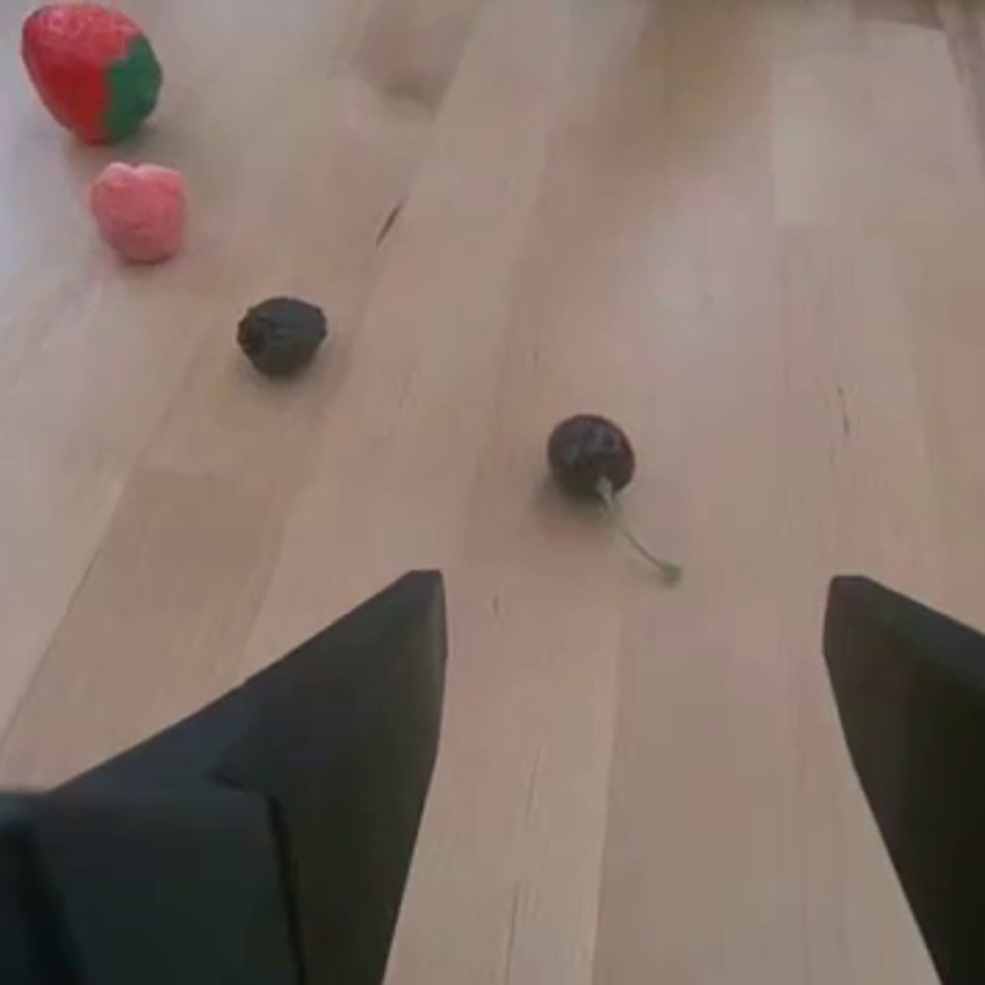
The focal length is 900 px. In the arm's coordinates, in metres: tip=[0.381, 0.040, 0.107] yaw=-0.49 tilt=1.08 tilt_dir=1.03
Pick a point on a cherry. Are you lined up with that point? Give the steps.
Cherry: pixel (587, 452)
Spot straight below the gripper: (546, 908)
Error right in the image ≈ 0.008 m
Error up in the image ≈ 0.112 m
Image right, in the arm's axes = (cos(yaw), sin(yaw)) = (cos(-0.49), sin(-0.49)) = (0.882, -0.471)
Image up, in the arm's axes = (-sin(yaw), cos(yaw)) = (0.471, 0.882)
Move = error right × image right + error up × image up = 0.008 × (0.882, -0.471) + 0.112 × (0.471, 0.882) = (0.060, 0.095) m
Goal = tip + move = (0.381, 0.040) + (0.060, 0.095) = (0.441, 0.135) m
Distance to move = √(0.060² + 0.095²) = 0.112 m
Lined up (within 0.02 m)? 0.112 ≥ 0.02, so no
